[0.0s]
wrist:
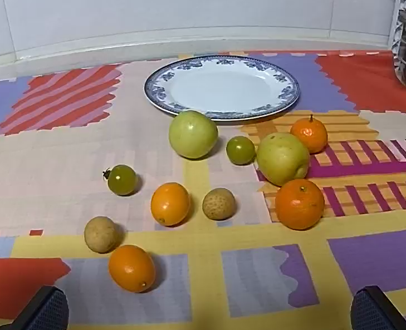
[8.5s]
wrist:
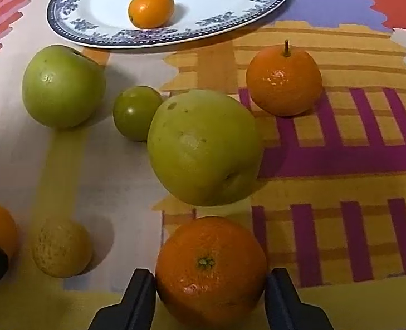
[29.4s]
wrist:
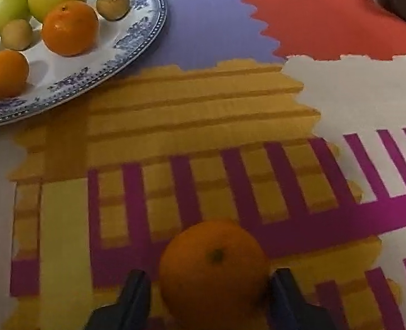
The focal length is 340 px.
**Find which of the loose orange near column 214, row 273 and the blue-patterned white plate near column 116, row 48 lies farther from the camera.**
the blue-patterned white plate

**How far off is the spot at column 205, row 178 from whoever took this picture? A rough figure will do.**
approx. 7 in

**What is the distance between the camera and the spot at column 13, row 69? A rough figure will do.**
approx. 8 in

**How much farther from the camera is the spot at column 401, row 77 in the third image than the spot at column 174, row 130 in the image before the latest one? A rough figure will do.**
4 in

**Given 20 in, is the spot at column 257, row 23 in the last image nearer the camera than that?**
yes

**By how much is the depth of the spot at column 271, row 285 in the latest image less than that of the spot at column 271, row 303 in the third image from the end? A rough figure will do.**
4 in

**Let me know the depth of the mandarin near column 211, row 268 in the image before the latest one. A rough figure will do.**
approx. 4 in

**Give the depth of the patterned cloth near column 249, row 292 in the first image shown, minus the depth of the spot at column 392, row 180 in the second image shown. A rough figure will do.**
3 in

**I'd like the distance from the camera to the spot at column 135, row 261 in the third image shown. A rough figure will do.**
approx. 6 in

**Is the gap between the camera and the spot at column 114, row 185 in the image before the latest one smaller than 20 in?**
yes

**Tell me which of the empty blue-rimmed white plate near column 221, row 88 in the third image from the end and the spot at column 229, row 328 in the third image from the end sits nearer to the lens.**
the spot at column 229, row 328 in the third image from the end

